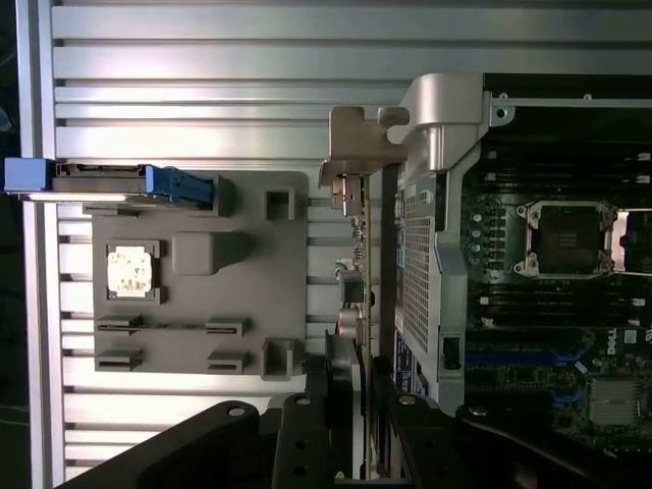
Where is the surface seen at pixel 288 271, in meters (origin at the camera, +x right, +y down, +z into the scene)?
(-0.036, 0.022, 0.406)

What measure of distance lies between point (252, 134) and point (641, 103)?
314 mm

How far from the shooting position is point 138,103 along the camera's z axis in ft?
1.337

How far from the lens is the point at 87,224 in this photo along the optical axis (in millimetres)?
413

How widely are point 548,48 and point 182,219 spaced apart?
40.3 cm

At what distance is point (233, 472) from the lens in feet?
0.318

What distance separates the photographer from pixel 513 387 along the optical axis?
1.296 feet

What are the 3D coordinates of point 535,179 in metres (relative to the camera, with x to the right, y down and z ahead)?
(0.201, -0.067, 0.381)

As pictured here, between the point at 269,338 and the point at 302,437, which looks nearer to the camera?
the point at 302,437

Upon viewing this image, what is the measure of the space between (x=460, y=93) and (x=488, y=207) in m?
0.177

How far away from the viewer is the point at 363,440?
0.132 m

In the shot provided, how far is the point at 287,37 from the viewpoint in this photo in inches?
15.74

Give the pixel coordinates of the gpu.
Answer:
(359,286)

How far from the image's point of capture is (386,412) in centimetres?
10.9

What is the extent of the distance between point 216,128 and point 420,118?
0.240m

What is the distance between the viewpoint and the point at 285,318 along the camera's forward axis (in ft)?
1.342

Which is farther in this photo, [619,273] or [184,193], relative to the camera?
[619,273]

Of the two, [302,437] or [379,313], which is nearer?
[302,437]
